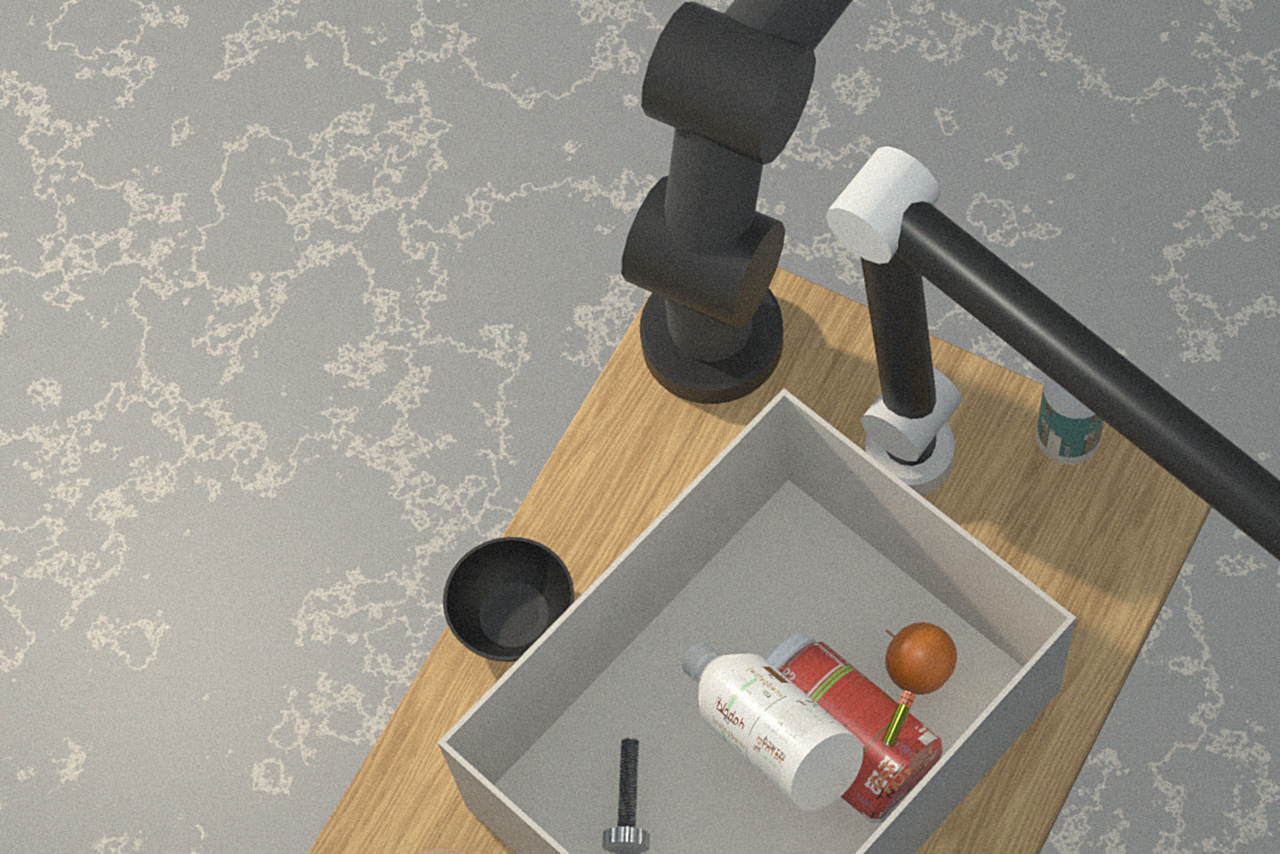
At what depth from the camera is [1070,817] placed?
282.6cm

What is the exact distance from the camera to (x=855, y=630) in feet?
7.14

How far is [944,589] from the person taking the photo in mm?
2153

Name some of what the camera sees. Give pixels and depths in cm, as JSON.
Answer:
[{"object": "bowl", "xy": [506, 596], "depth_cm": 221.1}, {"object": "bottle", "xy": [774, 726], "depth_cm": 197.4}]

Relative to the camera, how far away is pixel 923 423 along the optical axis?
212.6 centimetres

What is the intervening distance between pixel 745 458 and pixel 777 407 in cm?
5.2

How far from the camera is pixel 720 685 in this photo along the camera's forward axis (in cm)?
202.0

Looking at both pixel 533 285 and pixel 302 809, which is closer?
pixel 302 809

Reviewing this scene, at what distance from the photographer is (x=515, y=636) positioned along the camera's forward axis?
2.19 meters

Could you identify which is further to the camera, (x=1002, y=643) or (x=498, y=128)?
(x=498, y=128)

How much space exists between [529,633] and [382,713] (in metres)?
0.78

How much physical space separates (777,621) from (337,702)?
90.1cm

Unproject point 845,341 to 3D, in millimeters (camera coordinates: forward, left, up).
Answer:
(2296, -182, 76)

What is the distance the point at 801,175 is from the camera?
3.20m

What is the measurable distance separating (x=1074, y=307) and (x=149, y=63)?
122.2cm

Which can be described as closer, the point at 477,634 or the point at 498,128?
the point at 477,634

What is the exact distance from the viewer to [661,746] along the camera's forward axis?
214.5 cm

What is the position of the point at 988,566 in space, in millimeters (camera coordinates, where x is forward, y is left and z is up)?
(2035, -274, -110)
